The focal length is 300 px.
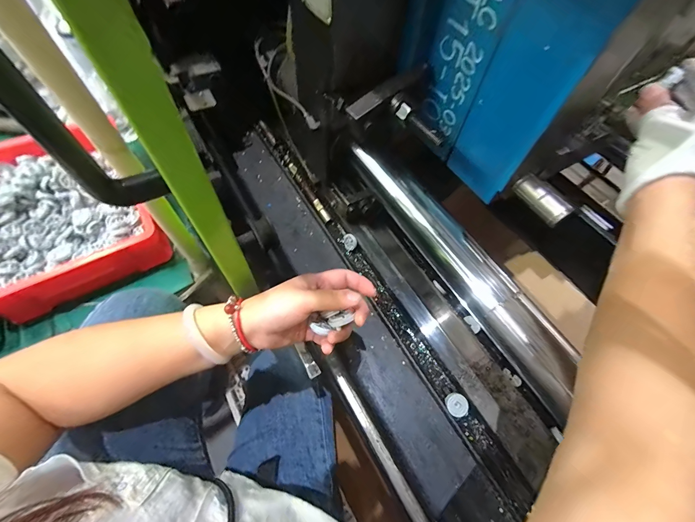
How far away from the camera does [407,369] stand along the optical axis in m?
0.461

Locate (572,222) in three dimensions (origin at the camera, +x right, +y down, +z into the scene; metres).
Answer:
(0.524, -0.089, 0.708)

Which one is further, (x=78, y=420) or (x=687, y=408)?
(x=78, y=420)

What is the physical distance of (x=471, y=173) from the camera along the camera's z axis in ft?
1.340

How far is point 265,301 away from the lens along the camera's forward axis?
292 millimetres

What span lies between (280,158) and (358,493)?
742 mm

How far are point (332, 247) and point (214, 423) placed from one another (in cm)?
94.8

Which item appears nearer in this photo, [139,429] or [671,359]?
[671,359]

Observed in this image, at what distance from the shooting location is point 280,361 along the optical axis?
1.723ft

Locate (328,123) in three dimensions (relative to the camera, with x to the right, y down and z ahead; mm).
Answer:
(-28, -201, 445)

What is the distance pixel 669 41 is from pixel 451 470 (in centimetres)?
53.1

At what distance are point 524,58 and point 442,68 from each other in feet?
0.351

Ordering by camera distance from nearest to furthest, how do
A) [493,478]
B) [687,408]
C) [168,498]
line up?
[687,408] → [168,498] → [493,478]

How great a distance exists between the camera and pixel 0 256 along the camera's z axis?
19.50 inches

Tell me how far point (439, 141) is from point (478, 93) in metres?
0.074

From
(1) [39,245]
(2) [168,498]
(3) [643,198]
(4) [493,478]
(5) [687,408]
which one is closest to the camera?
(5) [687,408]

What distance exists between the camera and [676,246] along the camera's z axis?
10.06 inches

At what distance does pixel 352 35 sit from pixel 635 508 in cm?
46.8

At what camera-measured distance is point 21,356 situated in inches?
10.42

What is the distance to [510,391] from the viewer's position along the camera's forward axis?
0.433 meters

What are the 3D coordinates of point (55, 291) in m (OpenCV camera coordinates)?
(-0.458, 0.048, 0.476)

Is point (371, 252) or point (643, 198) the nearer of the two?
point (643, 198)

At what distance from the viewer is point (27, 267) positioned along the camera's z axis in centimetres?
49.6
